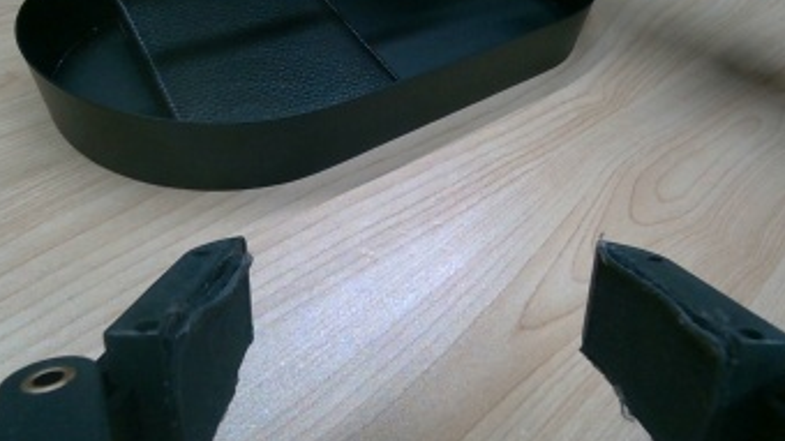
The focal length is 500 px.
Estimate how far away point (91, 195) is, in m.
0.176
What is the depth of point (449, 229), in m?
0.182
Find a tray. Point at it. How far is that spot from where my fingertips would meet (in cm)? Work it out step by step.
Where the fingertips would meet: at (415, 271), depth ≈ 11.2 cm
Tray: at (262, 148), depth ≈ 17.4 cm
Forward = object depth − fingertip depth = 17.4 − 11.2 = 6.2 cm
Right of the fingertips ≈ -4.7 cm
Down from the fingertips ≈ -3.9 cm
Straight-line distance = √(forward² + right² + down²) = √(6.2² + (-4.7)² + (-3.9)²) = 8.7 cm
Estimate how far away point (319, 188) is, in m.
0.190
